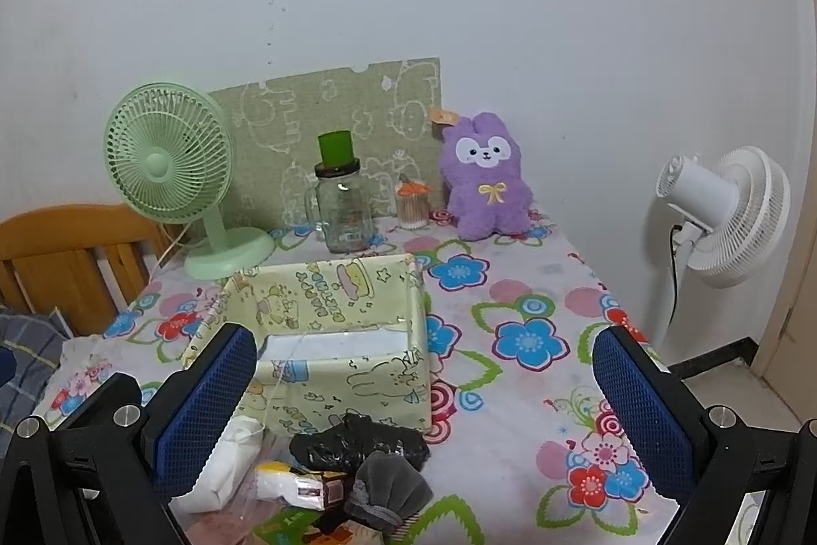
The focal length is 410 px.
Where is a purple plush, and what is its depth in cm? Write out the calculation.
Location: (479, 163)
Edge pixels: (448, 183), (520, 169)
Size in pixels = √((520 - 448)² + (183 - 169)²) = 73 px
Physical size ≈ 12.0 cm
Depth = focal length · physical size / size in pixels = 410 · 12.0 / 73 = 67.4 cm
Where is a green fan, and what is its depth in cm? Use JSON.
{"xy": [167, 142], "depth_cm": 46.9}
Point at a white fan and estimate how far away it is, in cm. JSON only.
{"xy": [733, 204], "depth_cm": 60.0}
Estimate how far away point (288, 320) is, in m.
0.421
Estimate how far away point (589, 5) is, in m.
0.655
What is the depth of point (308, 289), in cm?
41.0
